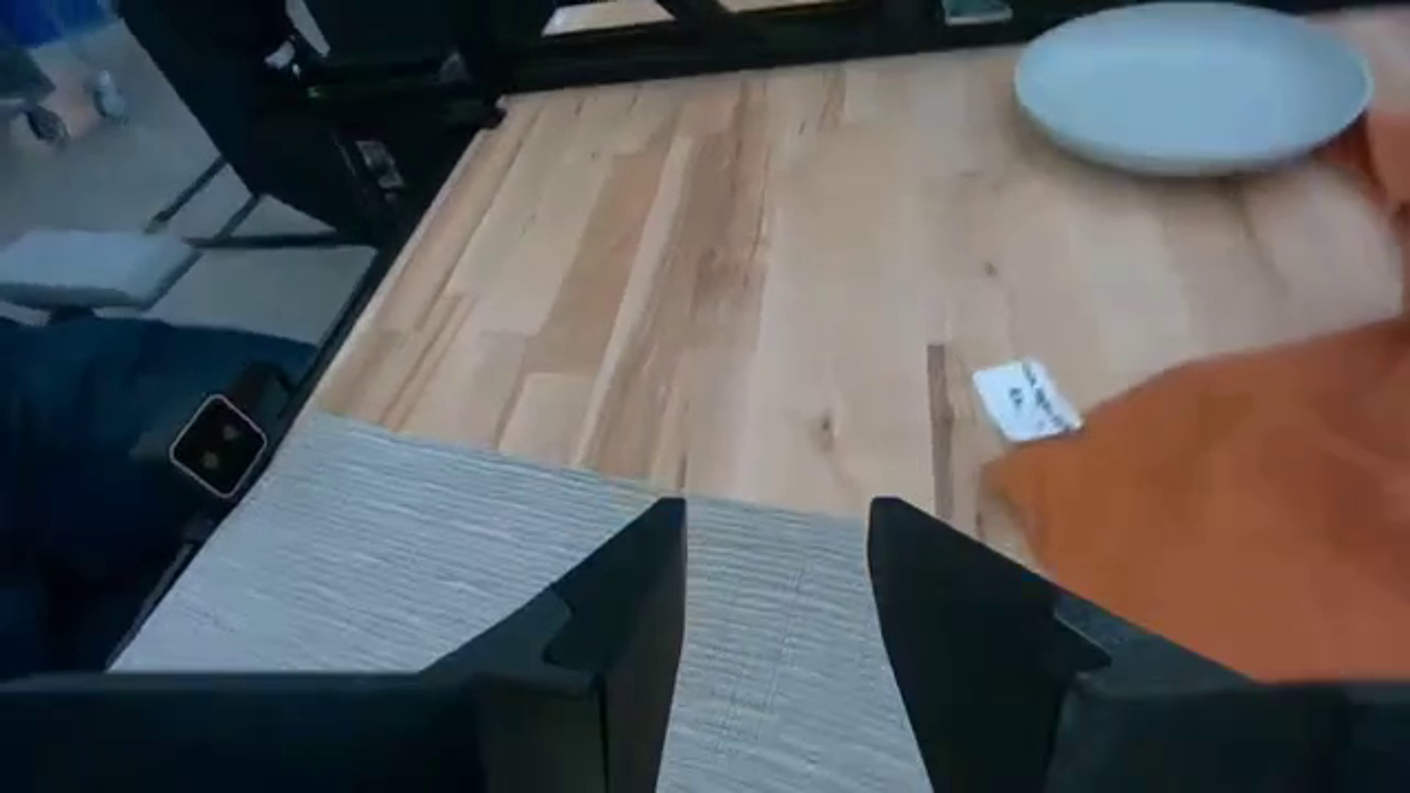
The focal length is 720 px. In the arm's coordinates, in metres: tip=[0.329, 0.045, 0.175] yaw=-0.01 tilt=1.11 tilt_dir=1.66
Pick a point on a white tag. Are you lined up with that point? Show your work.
White tag: pixel (1025, 402)
Going straight down, the gripper lands: below the image
Gap right in the image ≈ 0.108 m
Gap up in the image ≈ 0.174 m
Image right, in the arm's axes = (cos(yaw), sin(yaw)) = (cos(-0.01), sin(-0.01)) = (1.000, -0.010)
Image up, in the arm's axes = (-sin(yaw), cos(yaw)) = (0.010, 1.000)
Move = gap right × image right + gap up × image up = 0.108 × (1.000, -0.010) + 0.174 × (0.010, 1.000) = (0.110, 0.173) m
Goal = tip + move = (0.329, 0.045) + (0.110, 0.173) = (0.439, 0.218) m
Distance to move = √(0.110² + 0.173²) = 0.205 m
Lined up (within 0.02 m)? 0.205 ≥ 0.02, so no
